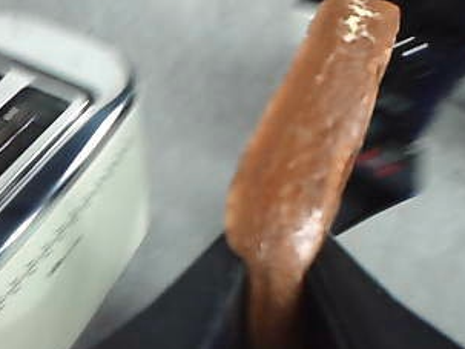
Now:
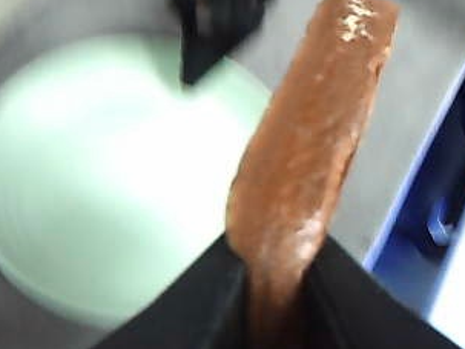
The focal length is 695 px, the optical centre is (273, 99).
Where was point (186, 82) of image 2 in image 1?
hidden
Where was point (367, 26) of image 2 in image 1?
moved
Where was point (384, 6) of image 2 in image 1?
moved
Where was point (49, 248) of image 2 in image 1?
out of view
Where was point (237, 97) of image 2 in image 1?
hidden
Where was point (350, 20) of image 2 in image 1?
moved
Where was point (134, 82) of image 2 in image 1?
hidden
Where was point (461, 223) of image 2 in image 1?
out of view
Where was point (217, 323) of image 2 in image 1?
on the gripper
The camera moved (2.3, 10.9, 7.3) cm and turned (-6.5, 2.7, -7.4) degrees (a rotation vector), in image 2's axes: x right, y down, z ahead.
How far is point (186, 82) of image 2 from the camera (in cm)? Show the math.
Same point in image 1: hidden, so can't triangulate
Depth by eye ≈ 48.1 cm
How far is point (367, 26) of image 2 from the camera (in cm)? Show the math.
Same point in image 1: it moved, so can't triangulate
Depth by eye ≈ 12.9 cm
